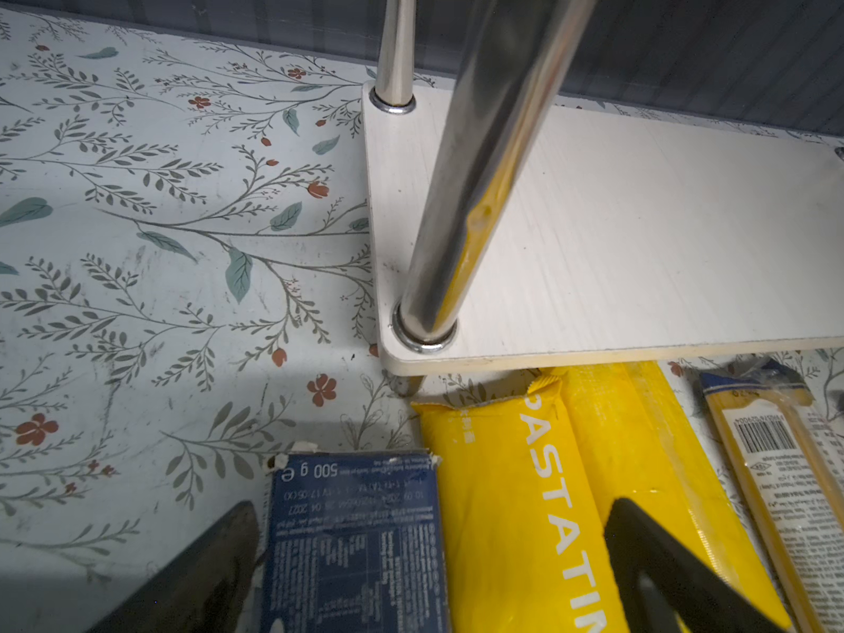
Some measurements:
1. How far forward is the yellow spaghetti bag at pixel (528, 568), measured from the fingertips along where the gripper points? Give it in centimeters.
2.9 cm
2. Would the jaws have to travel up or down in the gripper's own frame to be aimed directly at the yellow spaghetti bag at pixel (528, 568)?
down
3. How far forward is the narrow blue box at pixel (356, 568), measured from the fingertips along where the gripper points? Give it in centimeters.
1.9 cm
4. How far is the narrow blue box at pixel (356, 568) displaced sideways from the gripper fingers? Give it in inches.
1.2 in to the left
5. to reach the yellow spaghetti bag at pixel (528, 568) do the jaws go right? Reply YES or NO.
YES
